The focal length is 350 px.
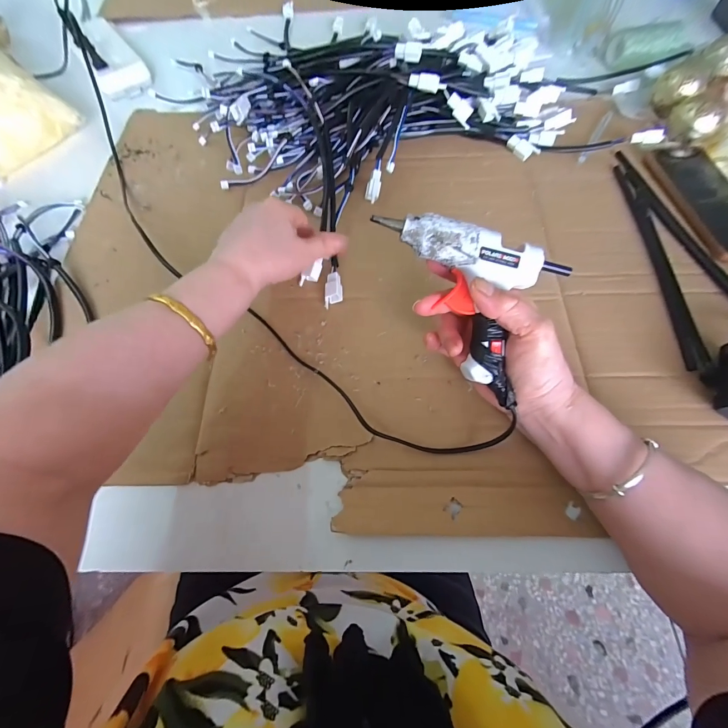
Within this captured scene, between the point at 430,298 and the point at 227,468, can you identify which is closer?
the point at 430,298

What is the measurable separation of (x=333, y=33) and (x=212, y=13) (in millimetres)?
242

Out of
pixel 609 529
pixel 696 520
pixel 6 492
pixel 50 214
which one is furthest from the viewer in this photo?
pixel 50 214

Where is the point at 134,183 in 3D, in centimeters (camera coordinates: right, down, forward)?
(-29.2, -22.9, 44.9)

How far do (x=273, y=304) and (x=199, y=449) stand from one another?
154 millimetres

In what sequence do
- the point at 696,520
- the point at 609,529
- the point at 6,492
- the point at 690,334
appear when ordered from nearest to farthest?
1. the point at 6,492
2. the point at 696,520
3. the point at 609,529
4. the point at 690,334

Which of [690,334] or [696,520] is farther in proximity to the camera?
[690,334]

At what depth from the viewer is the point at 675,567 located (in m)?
0.223

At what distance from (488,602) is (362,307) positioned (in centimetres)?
92.2

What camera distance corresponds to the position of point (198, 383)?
0.328 m

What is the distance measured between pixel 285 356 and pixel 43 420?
0.183 metres

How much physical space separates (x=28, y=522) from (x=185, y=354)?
118 millimetres

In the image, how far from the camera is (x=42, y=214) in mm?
416

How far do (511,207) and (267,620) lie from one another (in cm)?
46.4

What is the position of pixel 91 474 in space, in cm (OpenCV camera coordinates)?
(-15.5, 6.3, 20.2)

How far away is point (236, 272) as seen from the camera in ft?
0.889

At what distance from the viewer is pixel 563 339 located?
0.349 metres

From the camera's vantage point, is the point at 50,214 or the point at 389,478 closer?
the point at 389,478

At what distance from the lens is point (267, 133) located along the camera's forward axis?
0.434 meters

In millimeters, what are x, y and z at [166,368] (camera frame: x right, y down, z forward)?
(-130, 3, 234)

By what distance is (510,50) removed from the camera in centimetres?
47.3

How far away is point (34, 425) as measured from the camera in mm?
178

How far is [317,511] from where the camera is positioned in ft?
0.930
